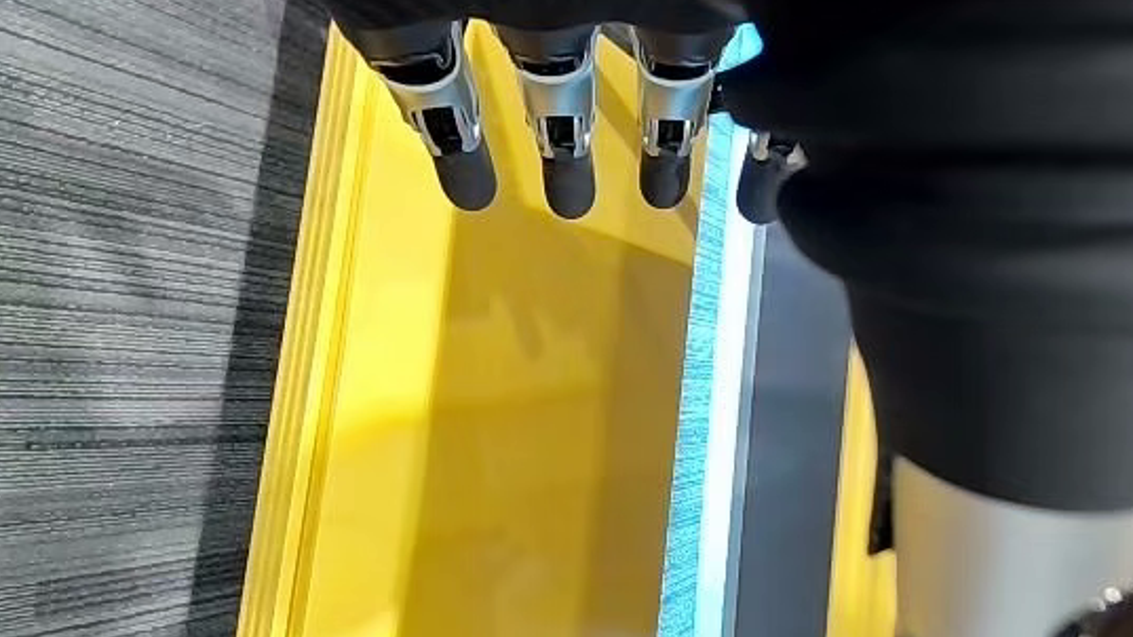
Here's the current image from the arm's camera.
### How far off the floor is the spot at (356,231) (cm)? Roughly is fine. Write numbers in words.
Nineteen centimetres.

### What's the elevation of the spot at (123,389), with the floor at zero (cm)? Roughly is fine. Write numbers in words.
Zero centimetres.

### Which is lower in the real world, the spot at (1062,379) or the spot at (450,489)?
The spot at (450,489).

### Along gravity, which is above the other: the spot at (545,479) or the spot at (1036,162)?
The spot at (1036,162).

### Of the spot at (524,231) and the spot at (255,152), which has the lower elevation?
The spot at (255,152).

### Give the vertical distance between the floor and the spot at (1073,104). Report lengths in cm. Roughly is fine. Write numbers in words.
Forty-nine centimetres.

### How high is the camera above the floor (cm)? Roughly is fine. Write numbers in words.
Forty-nine centimetres.

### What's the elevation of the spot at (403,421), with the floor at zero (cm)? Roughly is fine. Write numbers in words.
Eighteen centimetres.

